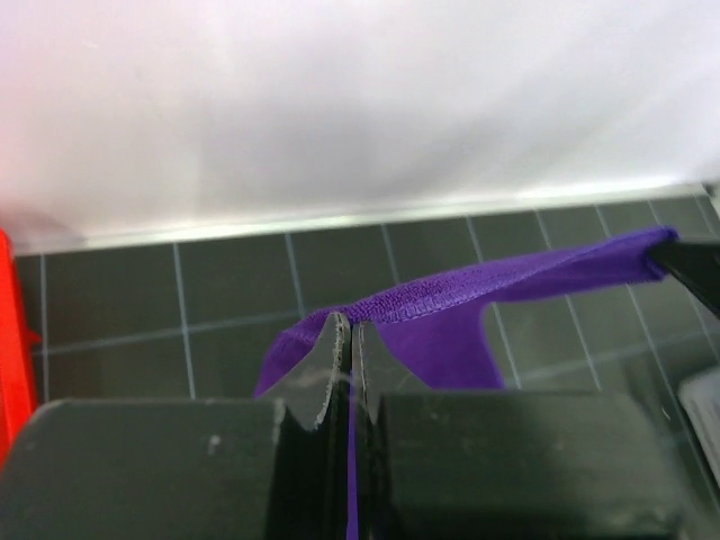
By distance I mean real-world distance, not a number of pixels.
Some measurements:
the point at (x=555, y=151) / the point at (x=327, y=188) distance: 24.1 centimetres
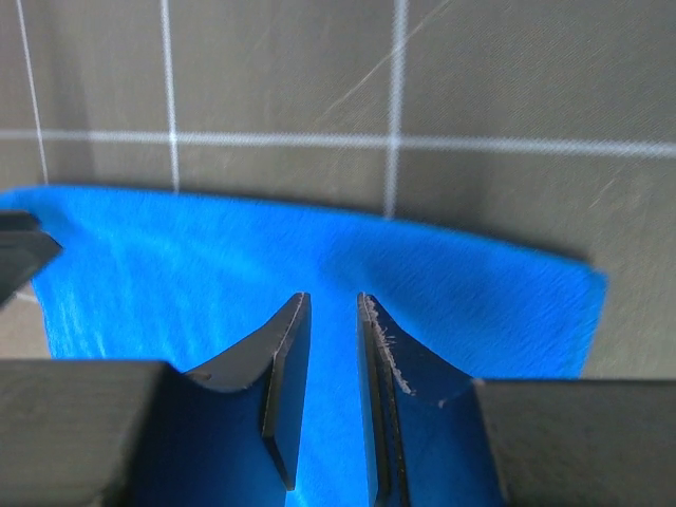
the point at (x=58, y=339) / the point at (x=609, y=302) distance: 30.6 centimetres
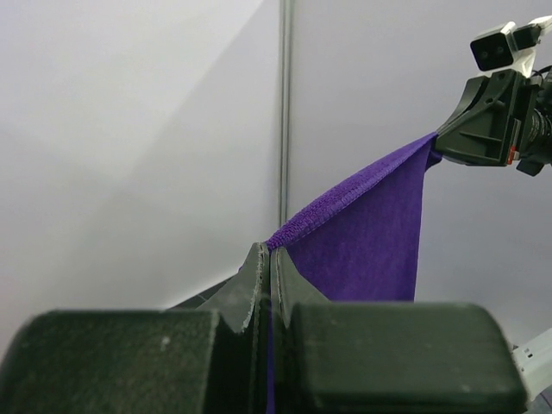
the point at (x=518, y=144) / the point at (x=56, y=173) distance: 78.2 centimetres
